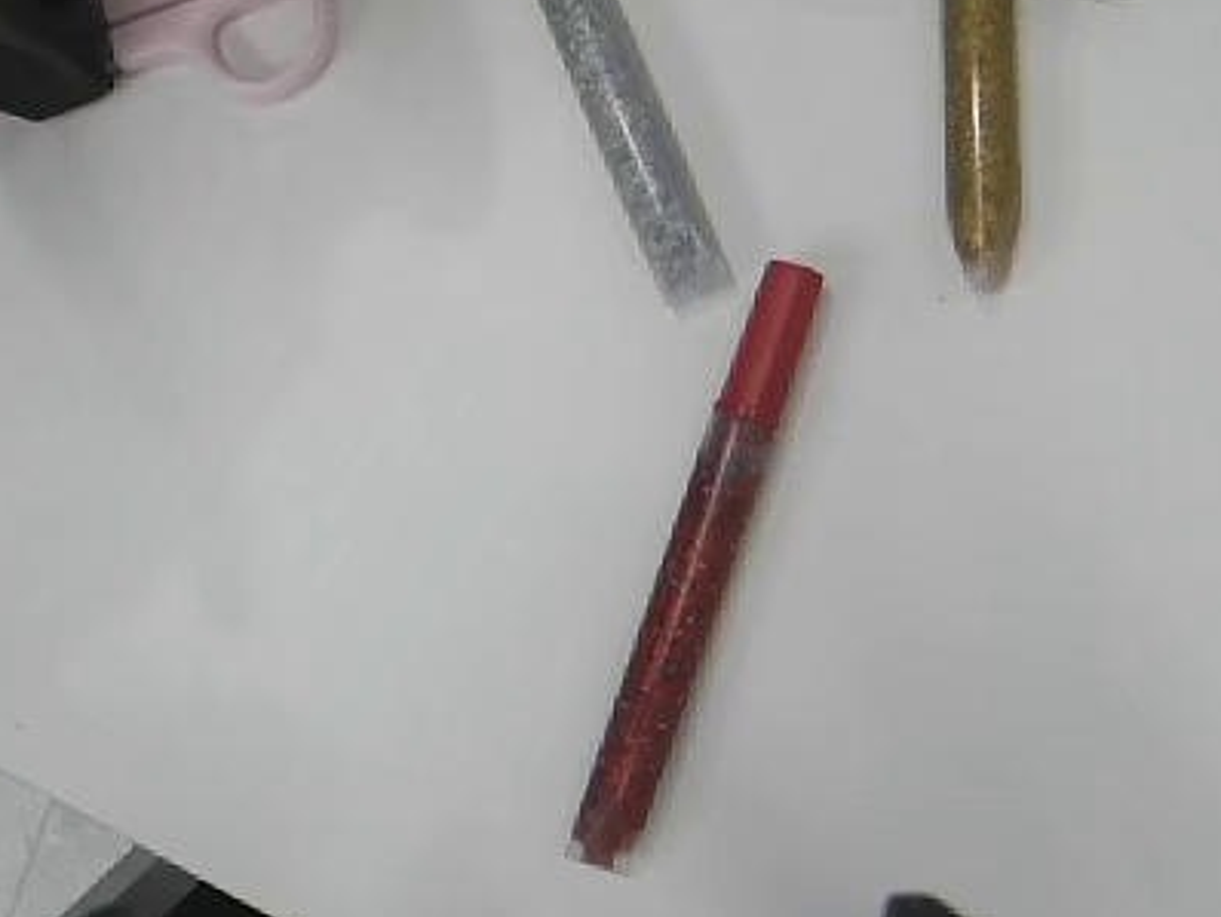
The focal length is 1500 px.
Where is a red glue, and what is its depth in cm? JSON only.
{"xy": [701, 565], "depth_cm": 30.8}
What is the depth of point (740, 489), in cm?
30.7
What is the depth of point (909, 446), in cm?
30.7
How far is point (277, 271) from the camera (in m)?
0.35
